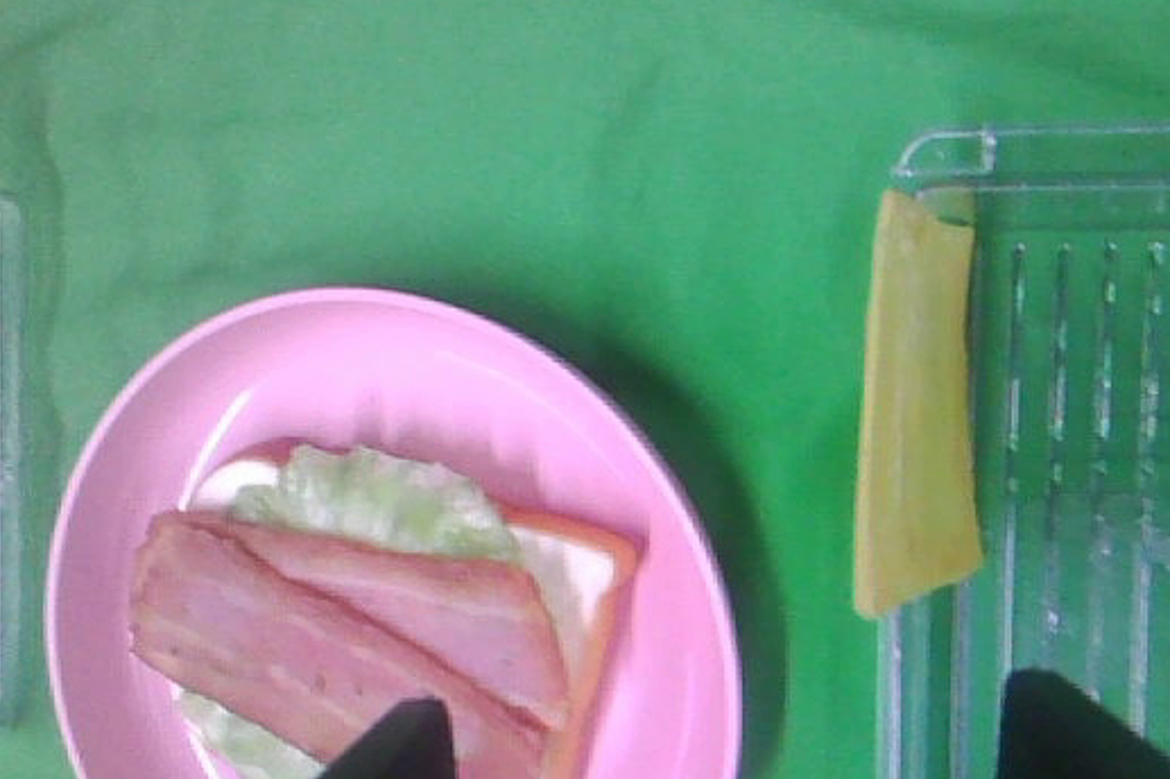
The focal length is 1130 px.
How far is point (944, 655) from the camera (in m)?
0.305
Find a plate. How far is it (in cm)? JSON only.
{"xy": [406, 377], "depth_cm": 32.6}
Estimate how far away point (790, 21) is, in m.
0.302
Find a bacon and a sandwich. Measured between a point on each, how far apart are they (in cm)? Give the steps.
Bacon: at (231, 628), depth ≈ 32.0 cm
Sandwich: at (327, 587), depth ≈ 31.4 cm
Difference across the image ≈ 3.1 cm
Depth difference = 32.0 - 31.4 = 0.6 cm
Total distance = sqrt(difference across the image^2 + depth difference^2) = sqrt(3.1^2 + 0.6^2) = 3.2 cm
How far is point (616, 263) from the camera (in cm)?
31.8
